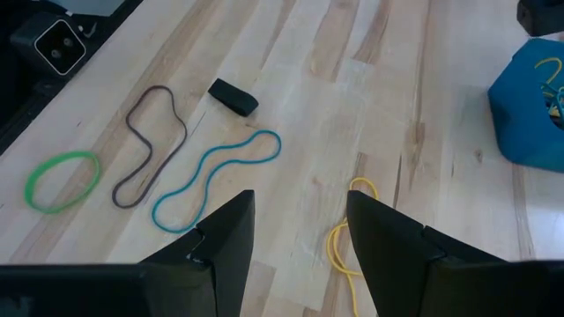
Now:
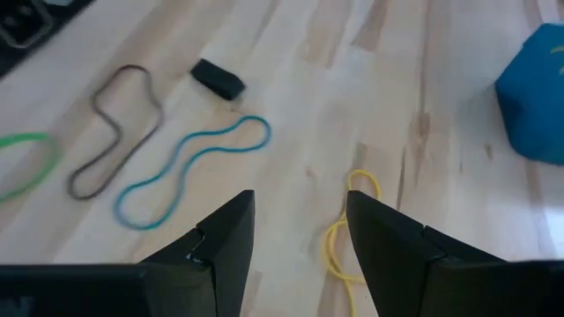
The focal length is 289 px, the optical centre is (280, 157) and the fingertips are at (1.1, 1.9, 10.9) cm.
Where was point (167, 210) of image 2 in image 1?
[195, 216]
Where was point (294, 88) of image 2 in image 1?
[302, 102]
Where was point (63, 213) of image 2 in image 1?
[110, 220]
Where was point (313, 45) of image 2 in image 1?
[318, 60]
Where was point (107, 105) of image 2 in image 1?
[139, 123]
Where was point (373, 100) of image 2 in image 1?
[373, 112]
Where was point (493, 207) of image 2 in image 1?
[480, 208]
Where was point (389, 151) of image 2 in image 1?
[387, 159]
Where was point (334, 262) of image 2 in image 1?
[337, 258]
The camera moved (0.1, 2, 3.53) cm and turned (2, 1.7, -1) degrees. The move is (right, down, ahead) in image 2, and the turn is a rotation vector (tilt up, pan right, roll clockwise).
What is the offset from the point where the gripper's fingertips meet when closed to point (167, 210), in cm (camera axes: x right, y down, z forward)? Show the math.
Same point in image 1: (195, 216)
Lens distortion: small
Corrected for the turn = (195, 216) rotated by (-2, -1.7, 1) degrees = (184, 226)
Parallax in x = 184 - 167 = 17 px
Pixels from centre = 184 - 280 = -96 px
Depth = (focal length × move right - pixels from centre × move ahead) / parallax = (289 × 0.1 - (-96) × 3.53) / 17 = (28.9 - (-338.88)) / 17 = 367.78 / 17 = 21.6 cm
Right of the camera = (x - centre x) × depth / focal length = (167 - 280) × 21.6 / 289 = -8.4 cm
Down from the camera = (y - centre y) × depth / focal length = (210 - 157) × 21.6 / 289 = 4.0 cm
Offset = (right, down, depth) - fingertips = (-8.4, 4.0, 21.6) - (1.1, 1.9, 10.9) = (-9.5, 2.1, 10.7) cm
Between the fingers? no
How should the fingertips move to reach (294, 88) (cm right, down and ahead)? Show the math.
Same point in image 1: (302, 102)
Lens distortion: small
Corrected for the turn = (302, 102) rotated by (-2, -1.7, 1) degrees = (294, 113)
Parallax in y = 113 - 88 = 25 px
Pixels from centre = 113 - 157 = -44 px
Depth = (focal length × move down - pixels from centre × move ahead) / parallax = (289 × 2 - (-44) × 3.53) / 25 = (578 - (-155.32)) / 25 = 733.32 / 25 = 29.3 cm
Right of the camera = (x - centre x) × depth / focal length = (294 - 280) × 29.3 / 289 = 1.4 cm
Down from the camera = (y - centre y) × depth / focal length = (88 - 157) × 29.3 / 289 = -7.0 cm
Offset = (right, down, depth) - fingertips = (1.4, -7.0, 29.3) - (1.1, 1.9, 10.9) = (0.3, -8.9, 18.4) cm
Between the fingers? no
